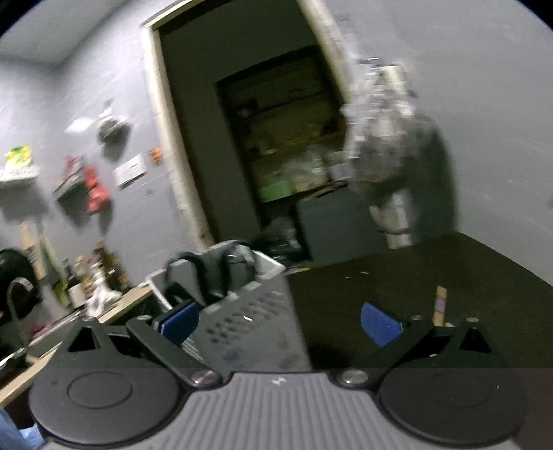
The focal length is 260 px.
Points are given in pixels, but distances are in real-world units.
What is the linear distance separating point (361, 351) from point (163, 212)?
36.98 inches

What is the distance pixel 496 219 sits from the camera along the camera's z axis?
35.5cm

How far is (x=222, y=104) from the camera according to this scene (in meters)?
1.977

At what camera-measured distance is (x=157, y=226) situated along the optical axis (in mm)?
1003

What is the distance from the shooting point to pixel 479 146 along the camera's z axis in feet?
1.131

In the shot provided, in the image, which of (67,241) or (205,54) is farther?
(205,54)

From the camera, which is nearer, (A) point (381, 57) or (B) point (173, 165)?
(A) point (381, 57)

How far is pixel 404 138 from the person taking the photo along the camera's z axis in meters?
0.472

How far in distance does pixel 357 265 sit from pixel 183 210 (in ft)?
2.328

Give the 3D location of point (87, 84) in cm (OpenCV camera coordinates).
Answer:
(-106.9, -86.8, 90.9)

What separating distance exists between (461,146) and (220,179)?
74.71 inches

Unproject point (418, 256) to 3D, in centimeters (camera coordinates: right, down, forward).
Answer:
(30.0, 3.2, 50.2)

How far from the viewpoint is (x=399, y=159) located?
0.494 metres

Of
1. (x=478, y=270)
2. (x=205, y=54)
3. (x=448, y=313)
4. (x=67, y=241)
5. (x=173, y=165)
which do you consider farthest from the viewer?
(x=205, y=54)

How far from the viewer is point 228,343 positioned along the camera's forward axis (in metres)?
0.217

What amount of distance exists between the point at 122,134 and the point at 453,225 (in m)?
1.314

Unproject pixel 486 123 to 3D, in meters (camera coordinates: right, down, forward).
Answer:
(0.347, -0.200, 0.292)

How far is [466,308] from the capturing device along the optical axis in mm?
278

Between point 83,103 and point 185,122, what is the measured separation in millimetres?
686

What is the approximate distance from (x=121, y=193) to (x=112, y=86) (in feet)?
1.839

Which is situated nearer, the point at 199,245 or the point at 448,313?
the point at 448,313

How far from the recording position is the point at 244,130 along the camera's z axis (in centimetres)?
208.3

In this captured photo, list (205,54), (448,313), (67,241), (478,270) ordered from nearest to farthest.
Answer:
(448,313) → (478,270) → (67,241) → (205,54)
